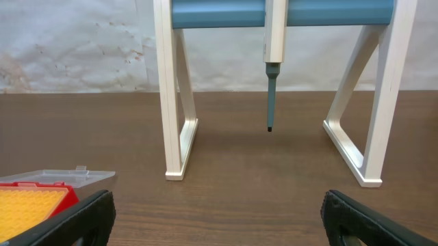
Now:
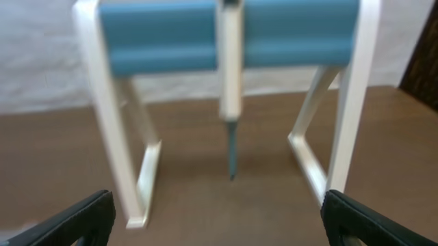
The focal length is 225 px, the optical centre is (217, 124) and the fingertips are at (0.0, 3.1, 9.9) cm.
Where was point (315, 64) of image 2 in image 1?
[357, 23]
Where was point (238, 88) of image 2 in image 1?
[282, 37]
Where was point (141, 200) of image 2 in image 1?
[180, 156]
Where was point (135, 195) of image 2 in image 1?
[178, 148]
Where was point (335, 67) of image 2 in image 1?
[375, 35]
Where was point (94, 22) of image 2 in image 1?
out of view
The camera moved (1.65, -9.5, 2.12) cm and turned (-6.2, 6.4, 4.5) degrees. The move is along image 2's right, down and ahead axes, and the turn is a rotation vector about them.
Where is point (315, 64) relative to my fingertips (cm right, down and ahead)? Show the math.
Match in image 1: (357, 23)
Lens distortion: small
Corrected for the turn = (357, 23) rotated by (6.2, -6.4, -4.5) degrees = (322, -11)
Parallax in y = -11 - 64 = -75 px
Pixels from centre = -11 - 124 = -135 px
Depth = (focal length * move down - pixels from centre * move ahead) / parallax = (225 * (-9.5) - (-135) * 2.12) / (-75) = (-2137.5 - (-286.2)) / (-75) = -1851.3 / (-75) = 24.7 cm
Right of the camera = (x - centre x) * depth / focal length = (315 - 217) * 24.7 / 225 = 10.8 cm
Down from the camera = (y - centre y) * depth / focal length = (64 - 124) * 24.7 / 225 = -6.6 cm
From the fingertips = (right, down, depth) - fingertips = (10.8, -6.6, 24.7) - (0.0, 3.1, 9.9) = (10.8, -9.7, 14.8) cm
If I closed now, would that point be between the fingertips? no
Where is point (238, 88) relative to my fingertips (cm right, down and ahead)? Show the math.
Match in image 1: (282, 37)
Lens distortion: small
Corrected for the turn = (282, 37) rotated by (6.2, -6.4, -4.5) degrees = (250, 6)
Parallax in y = 6 - 88 = -82 px
Pixels from centre = 6 - 124 = -118 px
Depth = (focal length * move down - pixels from centre * move ahead) / parallax = (225 * (-9.5) - (-118) * 2.12) / (-82) = (-2137.5 - (-250.16)) / (-82) = -1887.34 / (-82) = 23.0 cm
Right of the camera = (x - centre x) * depth / focal length = (238 - 217) * 23.0 / 225 = 2.1 cm
Down from the camera = (y - centre y) * depth / focal length = (88 - 124) * 23.0 / 225 = -3.7 cm
From the fingertips = (right, down, depth) - fingertips = (2.1, -3.7, 23.0) - (0.0, 3.1, 9.9) = (2.1, -6.8, 13.1) cm
If I closed now, would that point be between the fingertips? no
